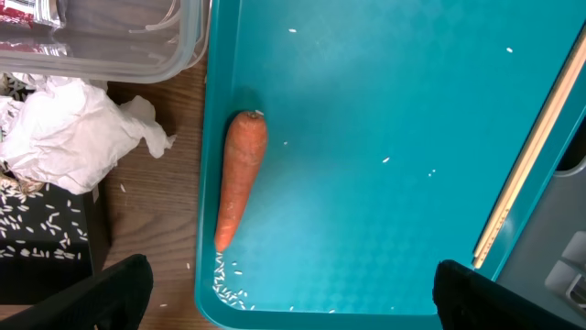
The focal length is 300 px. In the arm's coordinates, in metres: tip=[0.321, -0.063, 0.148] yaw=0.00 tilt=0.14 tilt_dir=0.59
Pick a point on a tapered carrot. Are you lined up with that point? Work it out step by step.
Tapered carrot: at (247, 137)
Going straight down, the gripper lands at: (270, 137)
Offset right in the image ≈ -0.017 m
Offset up in the image ≈ 0.008 m
Image right, in the arm's axes = (cos(yaw), sin(yaw)) = (cos(0.00), sin(0.00)) = (1.000, 0.000)
Image up, in the arm's axes = (-sin(yaw), cos(yaw)) = (0.000, 1.000)
Move = offset right × image right + offset up × image up = -0.017 × (1.000, 0.000) + 0.008 × (0.000, 1.000) = (-0.017, 0.008) m
Goal = tip + move = (0.321, -0.063) + (-0.017, 0.008) = (0.304, -0.055) m
Length of the move = √((-0.017)² + 0.008²) = 0.019 m
Lined up (within 0.02 m)? 0.019 < 0.02, so yes
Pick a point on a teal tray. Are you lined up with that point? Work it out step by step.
Teal tray: at (397, 86)
Going straight down, the gripper lands at: (270, 137)
Offset right in the image ≈ 0.099 m
Offset up in the image ≈ 0.039 m
Image right, in the arm's axes = (cos(yaw), sin(yaw)) = (cos(0.00), sin(0.00)) = (1.000, 0.000)
Image up, in the arm's axes = (-sin(yaw), cos(yaw)) = (0.000, 1.000)
Move = offset right × image right + offset up × image up = 0.099 × (1.000, 0.000) + 0.039 × (0.000, 1.000) = (0.099, 0.039) m
Goal = tip + move = (0.321, -0.063) + (0.099, 0.039) = (0.420, -0.024) m
Length of the move = √(0.099² + 0.039²) = 0.106 m
Lined up (within 0.02 m)? 0.106 ≥ 0.02, so no
